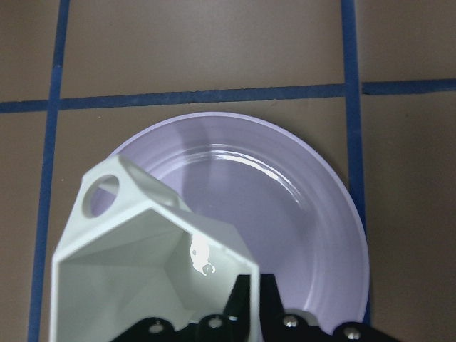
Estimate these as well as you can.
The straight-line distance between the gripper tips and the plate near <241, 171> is 9.4 centimetres.
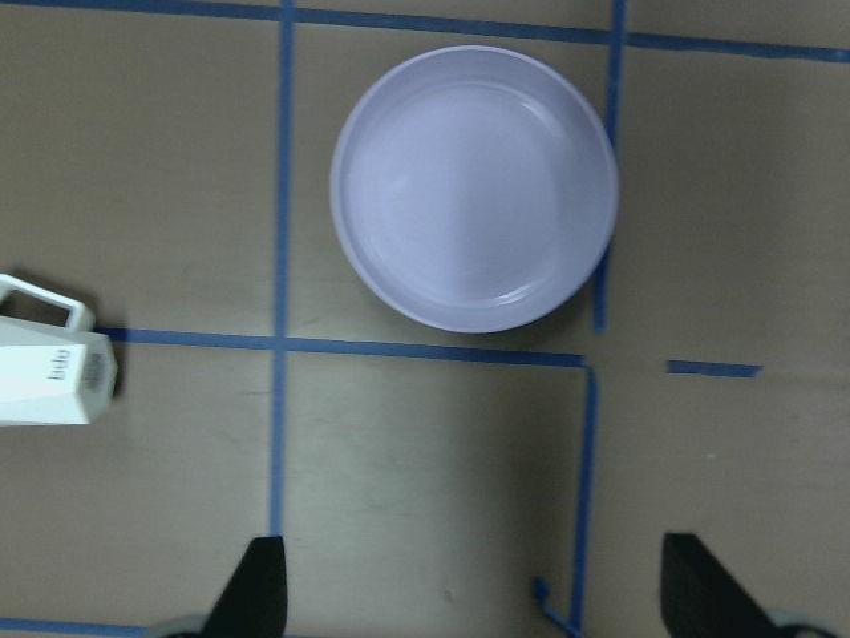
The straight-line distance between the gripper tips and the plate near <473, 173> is 33.7 centimetres.
